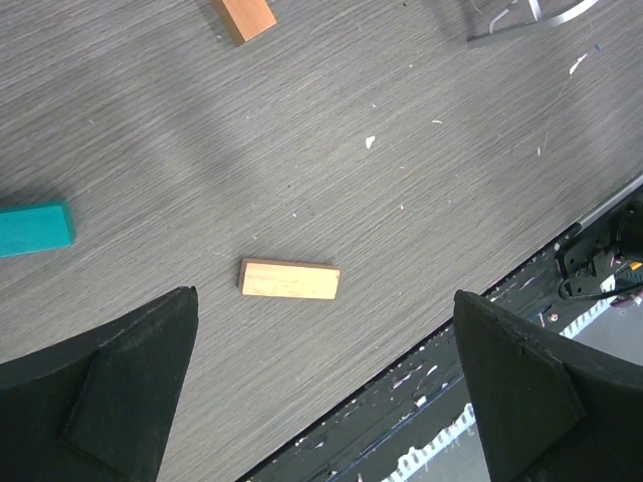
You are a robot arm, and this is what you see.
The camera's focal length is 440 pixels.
From the camera's point of view, how much farther is the spot at pixel (384, 61) than the spot at pixel (565, 341)? (in centimeters)
Answer:
23.6
distance camera the spot at pixel (257, 314)
(in centimeters)
Answer:
33.8
i need the depth for the spot at pixel (39, 283)
(in centimeters)
Answer:
27.5
So how far away from us is the spot at pixel (290, 394) in this picture? (in centimeters)
Answer:
36.6
For this image, is the spot at pixel (427, 396) less than 90 cm away from the camera?
Answer:
Yes
depth from camera for the spot at pixel (97, 33)
(in centimeters)
Answer:
25.7
